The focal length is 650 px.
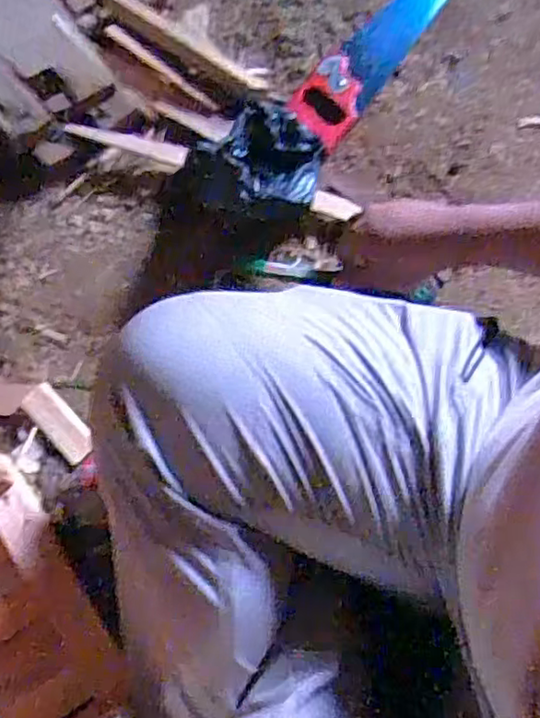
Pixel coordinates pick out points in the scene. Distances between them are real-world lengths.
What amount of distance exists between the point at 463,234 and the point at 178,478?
13.11 inches

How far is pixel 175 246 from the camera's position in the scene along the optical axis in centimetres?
79.6

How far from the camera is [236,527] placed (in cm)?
48.7

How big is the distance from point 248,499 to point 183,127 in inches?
21.98

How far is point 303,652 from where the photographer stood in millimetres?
536

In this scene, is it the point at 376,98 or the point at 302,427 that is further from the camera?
the point at 376,98

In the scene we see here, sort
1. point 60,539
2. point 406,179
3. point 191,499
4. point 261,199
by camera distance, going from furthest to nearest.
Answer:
point 406,179, point 261,199, point 60,539, point 191,499

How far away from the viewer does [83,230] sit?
80.5cm

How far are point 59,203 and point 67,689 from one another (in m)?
0.56

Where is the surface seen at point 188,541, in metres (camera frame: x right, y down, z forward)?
(-0.061, 0.136, 0.484)

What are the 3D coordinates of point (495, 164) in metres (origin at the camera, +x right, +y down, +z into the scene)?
(0.294, -0.256, 0.859)

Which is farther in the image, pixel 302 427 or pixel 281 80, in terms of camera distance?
pixel 281 80

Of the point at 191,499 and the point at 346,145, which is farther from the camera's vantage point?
the point at 346,145

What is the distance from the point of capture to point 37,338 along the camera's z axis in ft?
2.50

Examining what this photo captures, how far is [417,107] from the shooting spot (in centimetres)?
89.2

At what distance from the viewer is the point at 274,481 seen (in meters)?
0.48

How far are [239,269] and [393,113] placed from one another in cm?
32.8

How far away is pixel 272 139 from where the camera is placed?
2.607ft

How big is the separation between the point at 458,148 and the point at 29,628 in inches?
30.34

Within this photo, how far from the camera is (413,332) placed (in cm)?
55.6

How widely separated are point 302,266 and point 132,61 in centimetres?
36.1

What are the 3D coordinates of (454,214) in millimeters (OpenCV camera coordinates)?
(169, -133, 602)

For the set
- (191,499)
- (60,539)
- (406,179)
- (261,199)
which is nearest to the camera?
(191,499)
